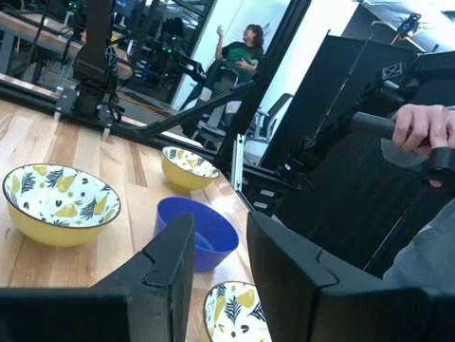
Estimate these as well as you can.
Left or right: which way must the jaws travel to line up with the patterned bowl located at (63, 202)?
left
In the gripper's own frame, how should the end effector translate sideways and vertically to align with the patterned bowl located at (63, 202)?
left by 176 millimeters, down by 110 millimeters
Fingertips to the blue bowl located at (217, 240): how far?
about 361 millimeters
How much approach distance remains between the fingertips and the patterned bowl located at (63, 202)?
about 252 millimeters
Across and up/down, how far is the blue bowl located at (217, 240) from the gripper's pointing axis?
right by 22 millimeters, down by 196 millimeters
